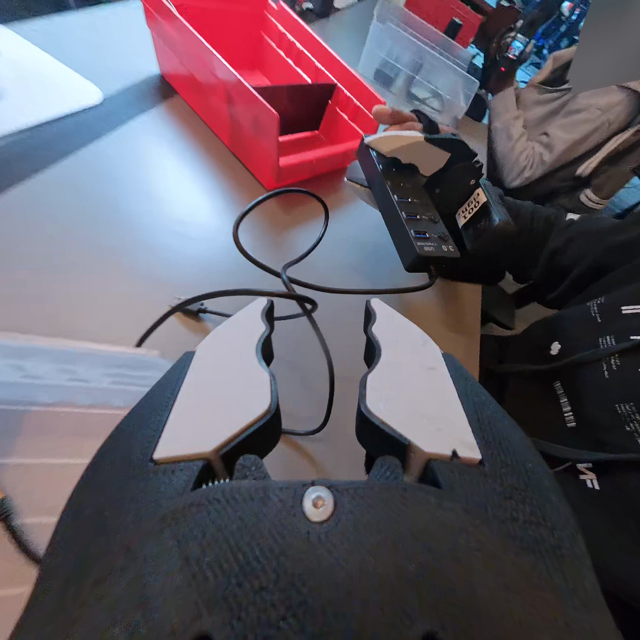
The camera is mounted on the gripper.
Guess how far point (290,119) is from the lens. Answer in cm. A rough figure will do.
42 centimetres.
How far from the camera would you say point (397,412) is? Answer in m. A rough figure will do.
0.07 metres.
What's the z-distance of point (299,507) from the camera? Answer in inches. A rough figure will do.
2 inches.
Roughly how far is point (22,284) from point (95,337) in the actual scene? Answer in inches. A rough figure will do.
3 inches.
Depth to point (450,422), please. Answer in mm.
69 millimetres.
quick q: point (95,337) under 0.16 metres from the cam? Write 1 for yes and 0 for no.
0
